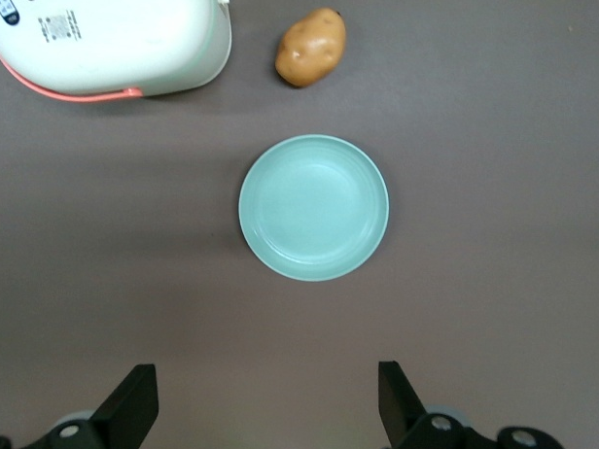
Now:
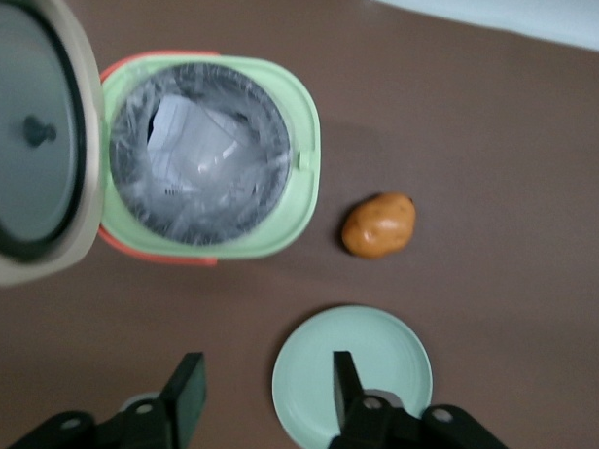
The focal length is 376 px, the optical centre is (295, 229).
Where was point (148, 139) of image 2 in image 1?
out of view
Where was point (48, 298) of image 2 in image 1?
[29, 181]
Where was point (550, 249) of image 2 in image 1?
[499, 44]
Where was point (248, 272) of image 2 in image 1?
[199, 123]
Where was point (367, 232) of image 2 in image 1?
[295, 53]
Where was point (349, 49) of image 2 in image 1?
out of view
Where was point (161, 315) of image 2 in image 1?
[131, 178]
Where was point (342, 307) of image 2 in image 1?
[292, 140]
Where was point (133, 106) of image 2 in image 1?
out of view
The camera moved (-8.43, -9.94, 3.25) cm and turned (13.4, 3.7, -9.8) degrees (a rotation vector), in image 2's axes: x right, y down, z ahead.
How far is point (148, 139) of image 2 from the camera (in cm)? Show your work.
Same point in image 1: out of view, so can't triangulate
Depth by eye ≈ 27.8 cm
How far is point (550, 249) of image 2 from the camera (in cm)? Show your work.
Same point in image 1: (499, 44)
Lens distortion: small
With the camera's turn undone = (499, 44) rotated by (-13.4, -3.7, 9.8) degrees = (474, 178)
Disparity in x = 474 − 550 = -76 px
Pixels from centre = 474 − 295 = 179 px
Depth = (focal length × move right − pixels from centre × move ahead) / disparity = (376 × (-8.43) − 179 × 3.25) / (-76) = (-3169.68 − 581.75) / (-76) = -3751.43 / (-76) = 49.4 cm
